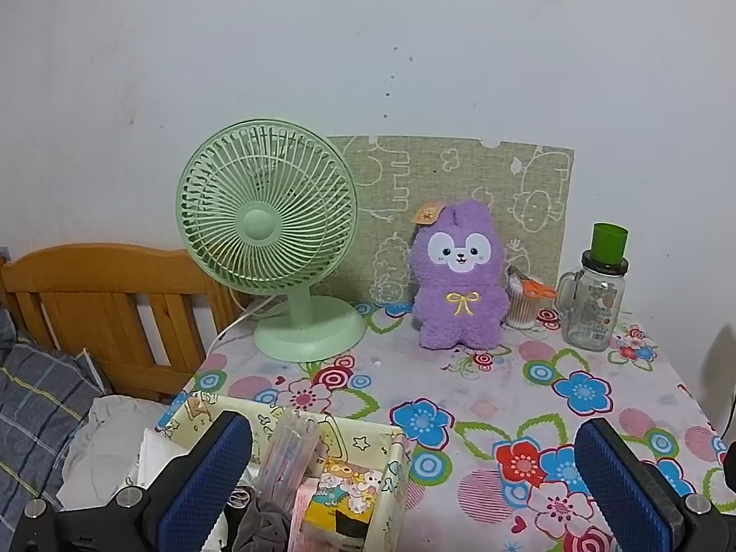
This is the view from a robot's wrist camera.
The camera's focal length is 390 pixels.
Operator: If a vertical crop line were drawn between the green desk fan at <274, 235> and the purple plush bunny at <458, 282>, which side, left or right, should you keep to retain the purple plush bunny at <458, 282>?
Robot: right
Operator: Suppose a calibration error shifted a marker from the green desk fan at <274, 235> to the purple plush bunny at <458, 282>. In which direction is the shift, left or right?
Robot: right
